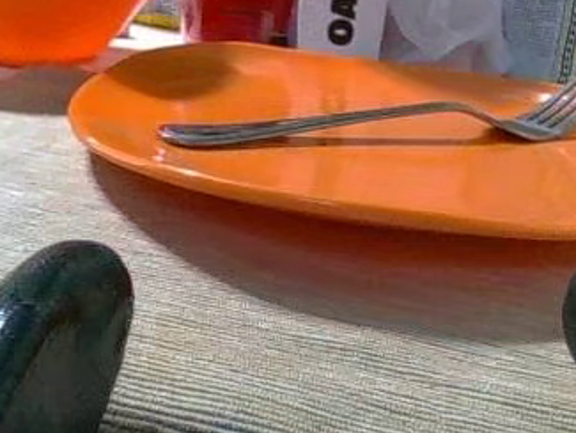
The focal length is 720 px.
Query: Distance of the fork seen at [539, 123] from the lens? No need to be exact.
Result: 28 centimeters
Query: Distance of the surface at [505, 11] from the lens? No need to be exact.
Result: 42 centimeters
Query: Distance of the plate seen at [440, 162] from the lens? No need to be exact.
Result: 24 centimeters
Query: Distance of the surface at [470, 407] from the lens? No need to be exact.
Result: 12 centimeters
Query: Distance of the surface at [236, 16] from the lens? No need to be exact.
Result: 45 centimeters
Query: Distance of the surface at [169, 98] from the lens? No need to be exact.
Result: 29 centimeters
